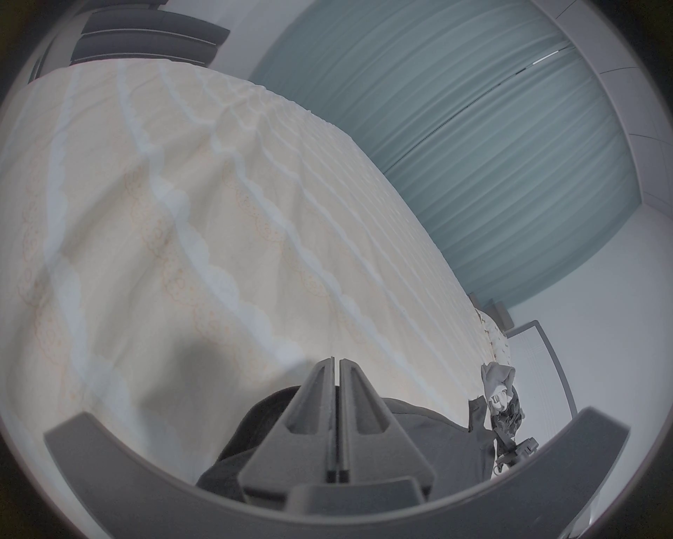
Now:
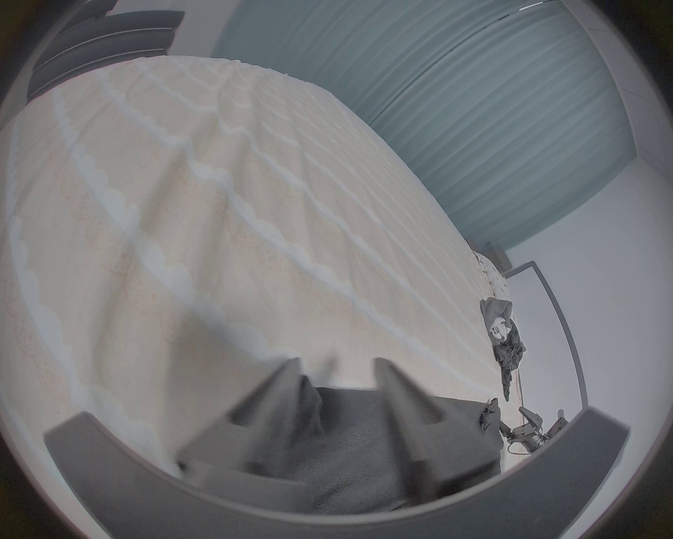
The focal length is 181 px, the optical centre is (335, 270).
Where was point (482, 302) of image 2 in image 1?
[483, 367]
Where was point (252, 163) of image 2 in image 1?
[229, 190]
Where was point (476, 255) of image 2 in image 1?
[479, 313]
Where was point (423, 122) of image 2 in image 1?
[435, 175]
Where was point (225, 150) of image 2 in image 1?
[200, 170]
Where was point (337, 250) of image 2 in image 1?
[315, 318]
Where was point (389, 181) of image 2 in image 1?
[396, 231]
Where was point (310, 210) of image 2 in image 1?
[290, 259]
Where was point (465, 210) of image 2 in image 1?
[469, 266]
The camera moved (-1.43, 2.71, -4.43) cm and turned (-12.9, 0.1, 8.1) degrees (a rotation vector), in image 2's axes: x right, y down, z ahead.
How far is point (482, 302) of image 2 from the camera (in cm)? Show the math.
Same point in image 1: (483, 367)
Lens distortion: too large to triangulate
Depth ≈ 59.9 cm
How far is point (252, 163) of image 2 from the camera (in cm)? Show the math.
Same point in image 1: (229, 190)
Lens distortion: too large to triangulate
Depth ≈ 15.7 cm
